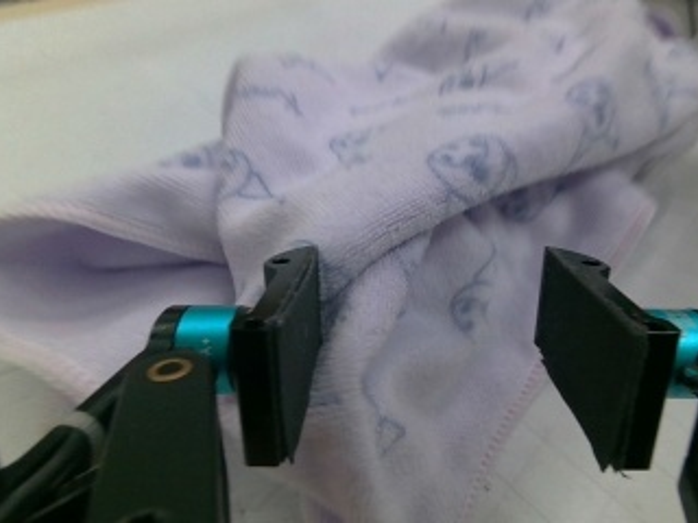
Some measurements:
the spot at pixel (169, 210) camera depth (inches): 5
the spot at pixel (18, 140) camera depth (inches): 9
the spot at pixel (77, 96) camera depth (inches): 10
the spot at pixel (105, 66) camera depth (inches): 11
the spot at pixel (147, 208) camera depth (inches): 5
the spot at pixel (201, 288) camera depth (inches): 6
